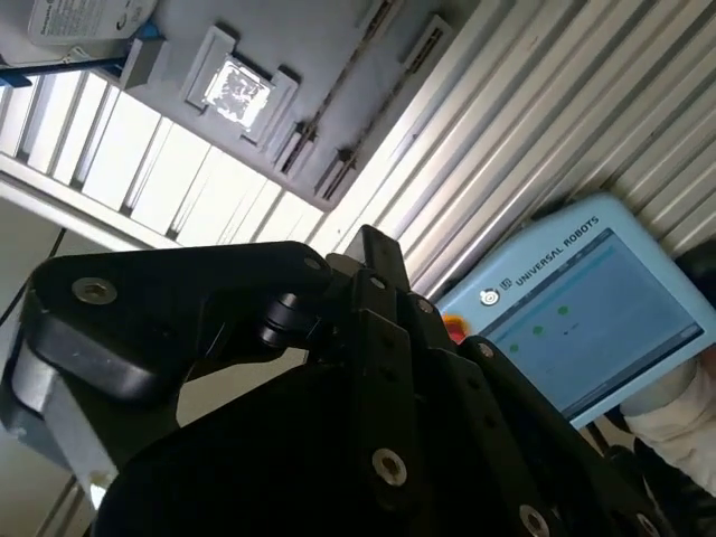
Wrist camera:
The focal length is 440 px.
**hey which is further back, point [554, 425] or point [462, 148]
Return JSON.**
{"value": "point [462, 148]"}

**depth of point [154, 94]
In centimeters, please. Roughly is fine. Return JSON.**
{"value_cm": 31}

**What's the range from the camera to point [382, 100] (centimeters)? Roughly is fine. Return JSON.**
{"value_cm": 32}

